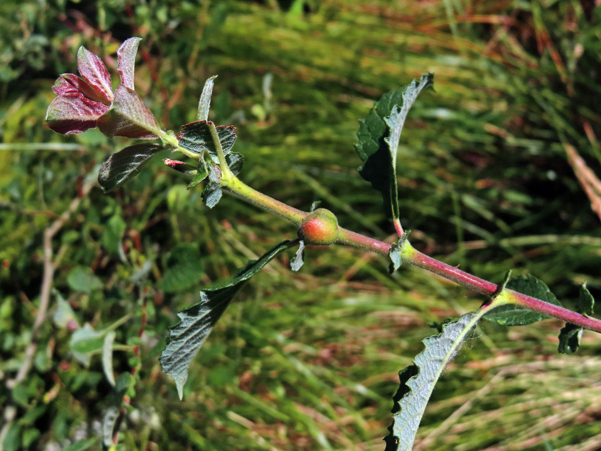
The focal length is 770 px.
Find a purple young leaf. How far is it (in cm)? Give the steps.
Position in the image: (74, 113)
Edges: (45, 117), (108, 108)
Span in pixels = sqrt((108 - 45)^2 + (117 - 108)^2) = 64 px
Actual span ≈ 1.4 cm
Distance = focal length * actual span / span in pixels = 770 * 1.4 / 64 = 16.8 cm
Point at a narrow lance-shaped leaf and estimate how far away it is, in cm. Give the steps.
Position in the image: (206, 319)
Edges: (163, 370), (284, 241)
Span in pixels = sqrt((284 - 163)^2 + (370 - 241)^2) = 177 px
Actual span ≈ 4.5 cm
Distance = focal length * actual span / span in pixels = 770 * 4.5 / 177 = 19.6 cm
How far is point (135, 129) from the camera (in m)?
0.171
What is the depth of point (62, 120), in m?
0.167
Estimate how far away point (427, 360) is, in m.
0.190
